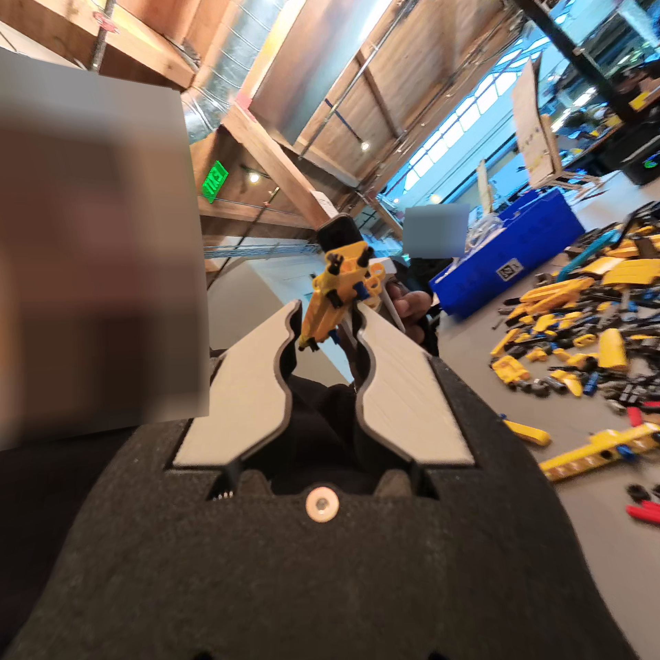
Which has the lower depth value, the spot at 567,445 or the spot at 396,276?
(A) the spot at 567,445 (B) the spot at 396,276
A

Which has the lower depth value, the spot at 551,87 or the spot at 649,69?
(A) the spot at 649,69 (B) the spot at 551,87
A

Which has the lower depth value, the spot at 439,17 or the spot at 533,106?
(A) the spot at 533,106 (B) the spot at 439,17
A

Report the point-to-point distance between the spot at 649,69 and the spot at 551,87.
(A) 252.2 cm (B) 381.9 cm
A

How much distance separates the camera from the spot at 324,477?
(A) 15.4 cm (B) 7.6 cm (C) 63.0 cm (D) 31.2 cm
D

